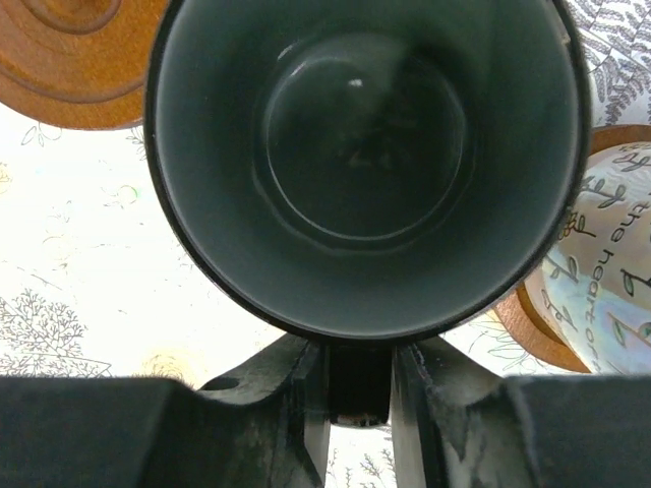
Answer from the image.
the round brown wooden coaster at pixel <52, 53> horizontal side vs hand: left
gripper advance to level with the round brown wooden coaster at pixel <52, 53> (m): 0.081
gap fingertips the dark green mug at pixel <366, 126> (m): 0.059
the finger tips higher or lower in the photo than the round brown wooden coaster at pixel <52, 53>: lower
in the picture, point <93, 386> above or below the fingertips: below
